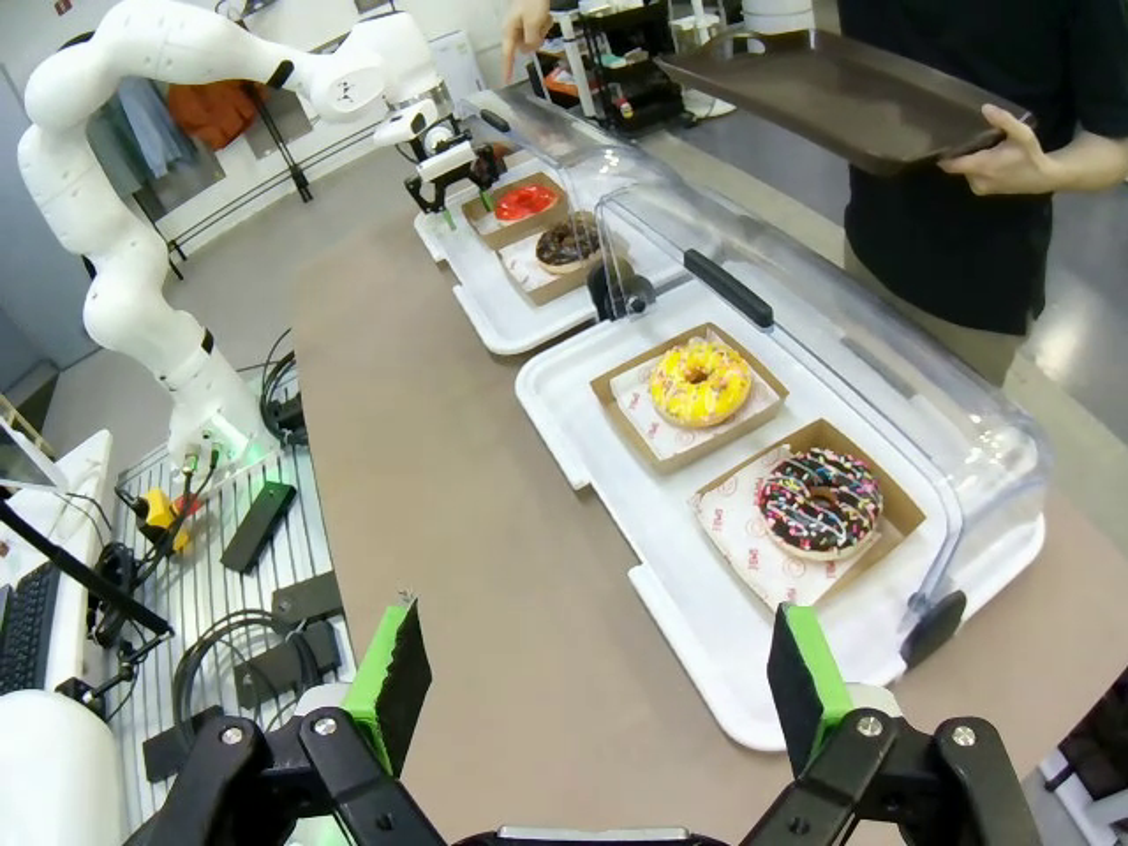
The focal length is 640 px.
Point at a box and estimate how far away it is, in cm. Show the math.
Pixel: (691, 441)
Edge pixels: (622, 432), (756, 359)
Size in pixels = √((756 − 622)² + (432 − 359)²) = 153 px
Real size ≈ 14.4 cm
Depth = focal length × real size ÷ size in pixels = 640 × 14.4 ÷ 153 = 60.2 cm
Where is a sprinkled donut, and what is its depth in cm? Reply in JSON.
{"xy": [820, 503], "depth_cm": 45.0}
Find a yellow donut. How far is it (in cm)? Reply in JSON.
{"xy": [698, 383], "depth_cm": 57.4}
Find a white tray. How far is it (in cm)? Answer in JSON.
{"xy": [711, 617], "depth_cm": 45.7}
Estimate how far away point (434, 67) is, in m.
0.77
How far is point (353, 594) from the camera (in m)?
0.56
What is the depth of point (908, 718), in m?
0.37
